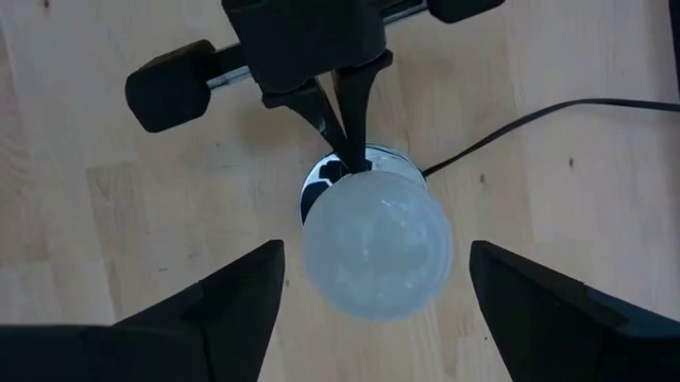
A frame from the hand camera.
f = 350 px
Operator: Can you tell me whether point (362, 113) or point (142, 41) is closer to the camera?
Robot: Point (362, 113).
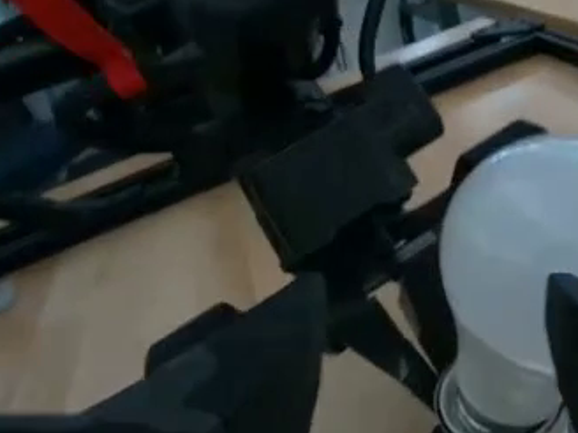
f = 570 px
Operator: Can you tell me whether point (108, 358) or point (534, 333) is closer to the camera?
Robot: Point (534, 333).
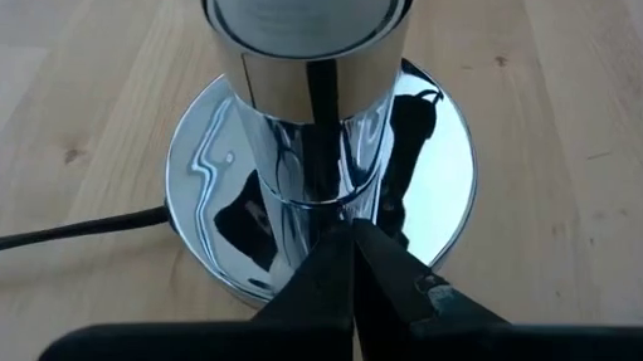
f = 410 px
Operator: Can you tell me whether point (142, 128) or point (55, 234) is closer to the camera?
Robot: Point (55, 234).
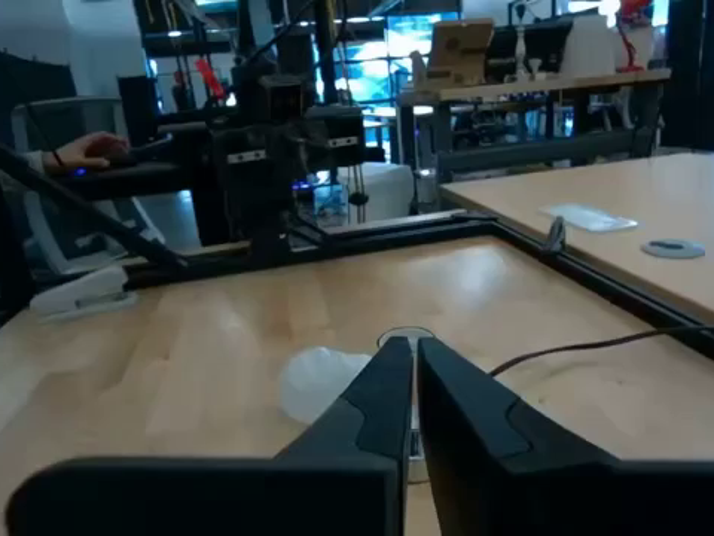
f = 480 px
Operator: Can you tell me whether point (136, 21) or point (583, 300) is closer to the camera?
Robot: Point (583, 300).
